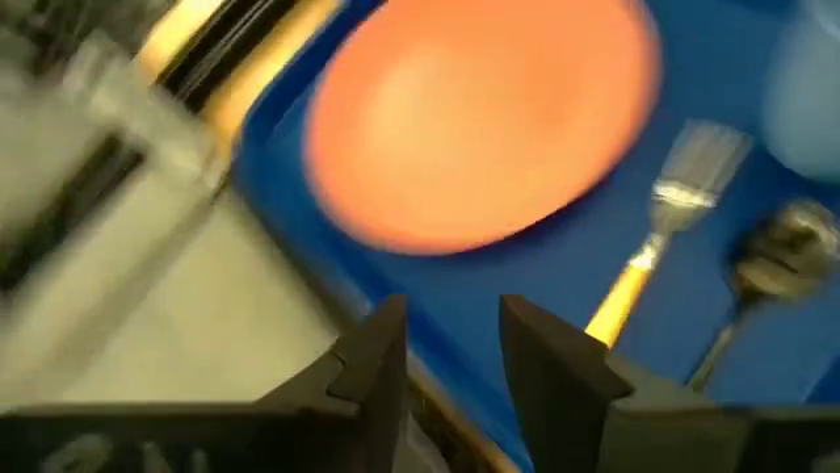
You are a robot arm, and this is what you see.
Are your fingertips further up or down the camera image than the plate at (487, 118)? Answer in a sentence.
In the camera image, the fingertips appear further down.
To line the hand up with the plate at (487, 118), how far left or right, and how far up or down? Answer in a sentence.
Slide 36mm right and 28mm up.
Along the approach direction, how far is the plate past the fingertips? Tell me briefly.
Around 220mm to go.
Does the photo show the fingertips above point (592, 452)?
Yes.
